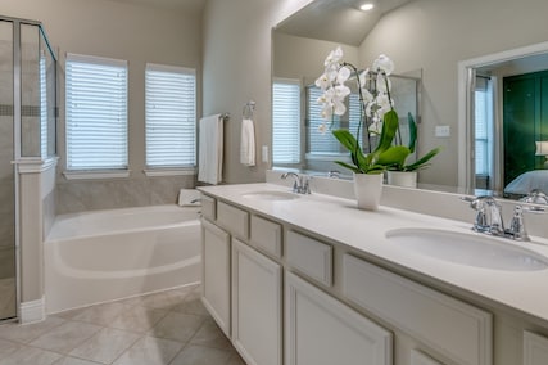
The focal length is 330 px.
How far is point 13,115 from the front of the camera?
81.6 inches

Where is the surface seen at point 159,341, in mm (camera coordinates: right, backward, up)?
(-678, -1994, -916)

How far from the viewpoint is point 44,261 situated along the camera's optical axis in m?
2.21

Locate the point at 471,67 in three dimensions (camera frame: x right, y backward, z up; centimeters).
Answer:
(71, -118, 42)

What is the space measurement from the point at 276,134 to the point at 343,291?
148 cm

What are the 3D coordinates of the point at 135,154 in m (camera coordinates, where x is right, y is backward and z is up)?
(-1.48, -3.38, 0.31)

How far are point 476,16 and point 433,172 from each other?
1.94ft

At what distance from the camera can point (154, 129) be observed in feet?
11.3

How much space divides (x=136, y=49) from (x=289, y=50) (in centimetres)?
198

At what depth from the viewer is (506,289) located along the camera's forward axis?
0.65 m

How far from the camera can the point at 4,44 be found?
204cm

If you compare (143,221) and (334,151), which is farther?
(143,221)

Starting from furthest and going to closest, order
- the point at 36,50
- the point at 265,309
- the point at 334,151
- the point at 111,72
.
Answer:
1. the point at 111,72
2. the point at 36,50
3. the point at 334,151
4. the point at 265,309

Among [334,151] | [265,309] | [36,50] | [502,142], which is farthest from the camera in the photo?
[36,50]

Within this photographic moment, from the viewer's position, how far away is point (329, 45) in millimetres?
1786

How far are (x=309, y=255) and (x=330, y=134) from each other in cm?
88

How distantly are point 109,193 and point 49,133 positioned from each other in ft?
2.88

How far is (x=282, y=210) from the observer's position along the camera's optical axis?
1431 millimetres

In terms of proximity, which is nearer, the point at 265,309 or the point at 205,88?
the point at 265,309

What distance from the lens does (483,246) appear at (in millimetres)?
1009

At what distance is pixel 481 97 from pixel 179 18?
3236 mm

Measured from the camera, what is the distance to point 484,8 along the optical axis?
1.12 m

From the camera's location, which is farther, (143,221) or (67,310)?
(143,221)
